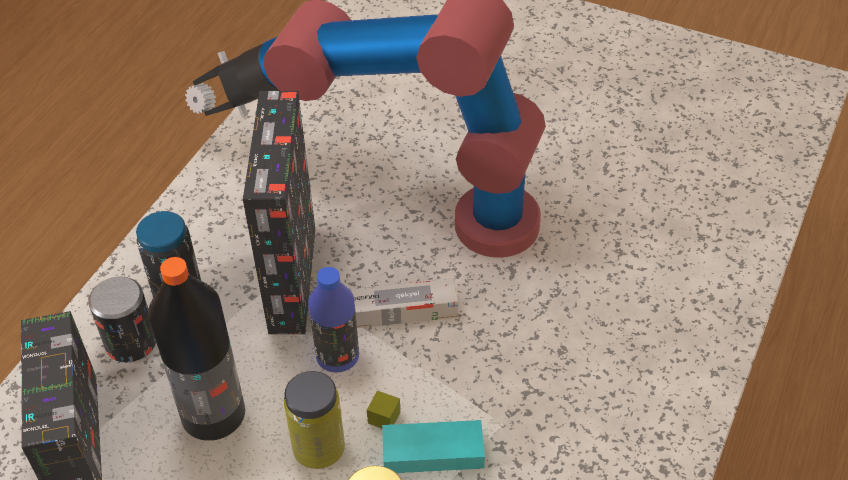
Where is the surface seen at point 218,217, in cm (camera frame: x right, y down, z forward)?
(-32.3, -3.5, 183.8)

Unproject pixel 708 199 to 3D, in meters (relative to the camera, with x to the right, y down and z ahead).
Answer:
(0.450, -0.064, 1.849)

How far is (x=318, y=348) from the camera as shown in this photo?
5.285ft

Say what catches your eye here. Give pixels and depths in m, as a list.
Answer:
- box [405, 303]: 1.669 m

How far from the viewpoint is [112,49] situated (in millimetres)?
3250

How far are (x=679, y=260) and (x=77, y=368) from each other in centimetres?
88.3

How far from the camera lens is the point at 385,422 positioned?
156.1 cm

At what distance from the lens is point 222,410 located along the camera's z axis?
1528 mm

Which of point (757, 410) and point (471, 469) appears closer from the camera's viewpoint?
point (471, 469)

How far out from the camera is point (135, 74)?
10.430 ft

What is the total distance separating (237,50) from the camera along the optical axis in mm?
3240

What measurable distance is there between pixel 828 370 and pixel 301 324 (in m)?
1.351

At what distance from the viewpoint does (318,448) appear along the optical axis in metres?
1.494

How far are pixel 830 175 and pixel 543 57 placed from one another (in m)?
1.145

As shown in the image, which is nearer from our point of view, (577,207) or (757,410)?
(577,207)

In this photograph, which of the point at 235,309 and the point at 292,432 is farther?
the point at 235,309

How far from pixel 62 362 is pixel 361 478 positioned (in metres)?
0.409

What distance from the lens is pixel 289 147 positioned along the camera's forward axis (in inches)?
60.19
